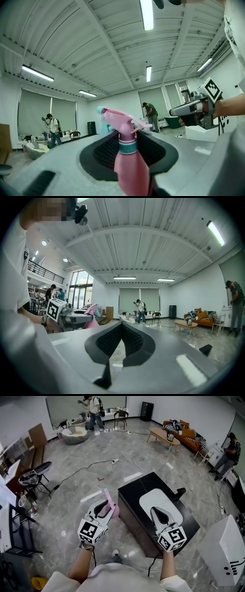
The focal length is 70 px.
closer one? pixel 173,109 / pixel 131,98 pixel 173,109
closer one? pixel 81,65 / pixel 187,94 pixel 81,65
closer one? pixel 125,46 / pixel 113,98 pixel 125,46
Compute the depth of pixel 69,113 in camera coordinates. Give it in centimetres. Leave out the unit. 375
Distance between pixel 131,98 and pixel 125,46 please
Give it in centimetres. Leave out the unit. 325
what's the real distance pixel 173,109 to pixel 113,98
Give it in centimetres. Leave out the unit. 473
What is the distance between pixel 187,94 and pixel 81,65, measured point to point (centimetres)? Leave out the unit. 622
